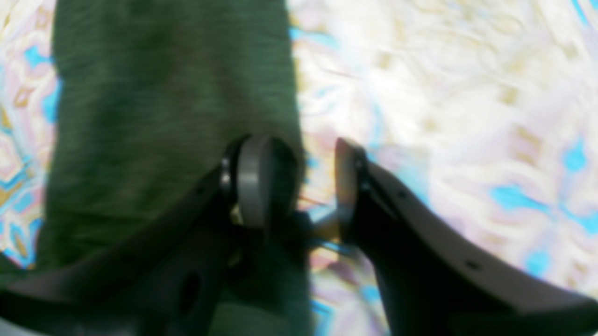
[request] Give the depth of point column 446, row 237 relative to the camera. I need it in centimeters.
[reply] 6.2
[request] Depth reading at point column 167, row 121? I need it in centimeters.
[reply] 11.0
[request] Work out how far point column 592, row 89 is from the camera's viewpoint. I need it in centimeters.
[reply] 9.7
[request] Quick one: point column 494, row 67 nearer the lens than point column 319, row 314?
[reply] Yes.
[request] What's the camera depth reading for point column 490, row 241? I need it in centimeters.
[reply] 11.0
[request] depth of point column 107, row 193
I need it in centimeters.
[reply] 11.5
